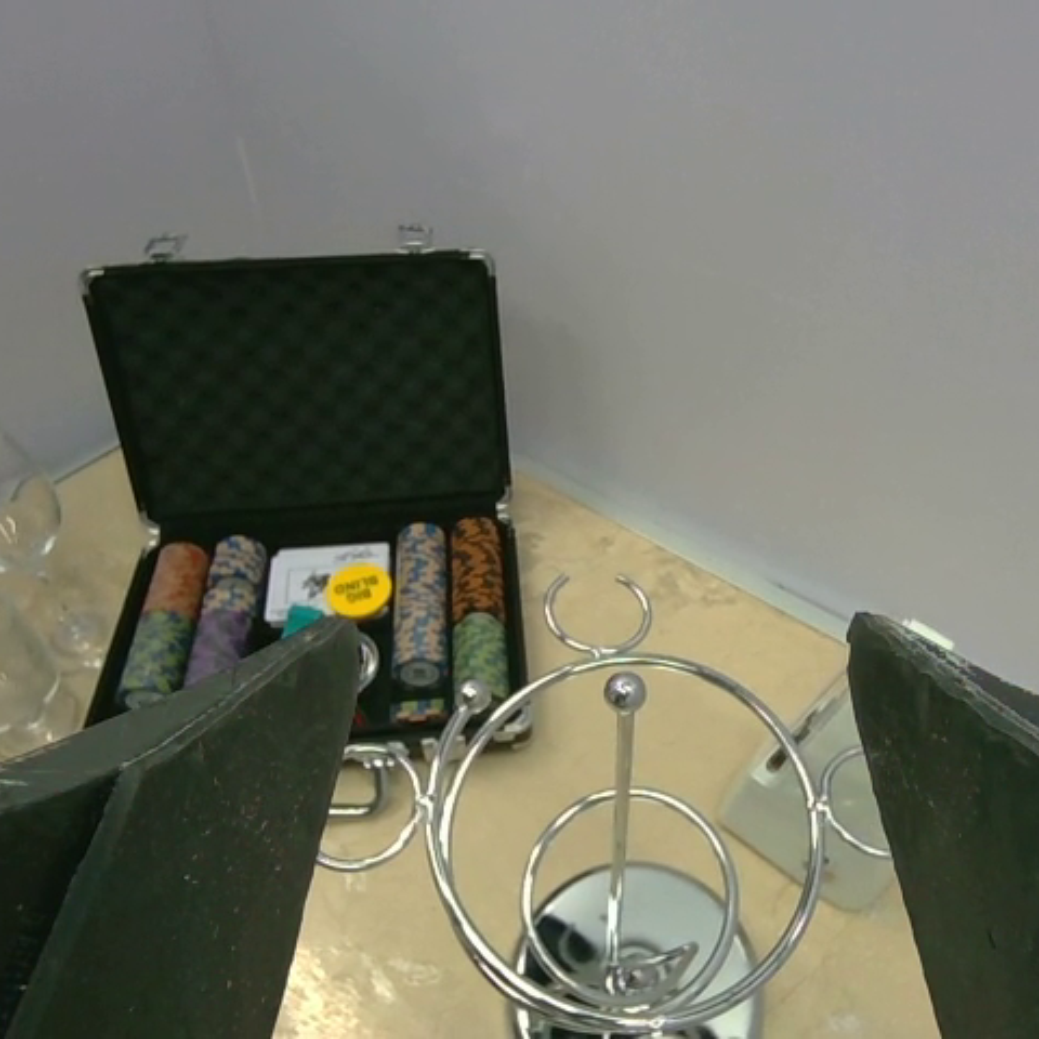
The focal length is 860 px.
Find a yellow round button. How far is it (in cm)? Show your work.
Location: (358, 594)
Edge pixels: (327, 593), (390, 593)
Span in the image = 390 - 327 = 63 px
Actual span ≈ 4.8 cm
Depth = focal length · actual span / span in the image = 860 · 4.8 / 63 = 65.5 cm
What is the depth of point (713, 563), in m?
0.729
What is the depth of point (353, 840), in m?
0.551
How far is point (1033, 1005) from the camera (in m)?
0.086
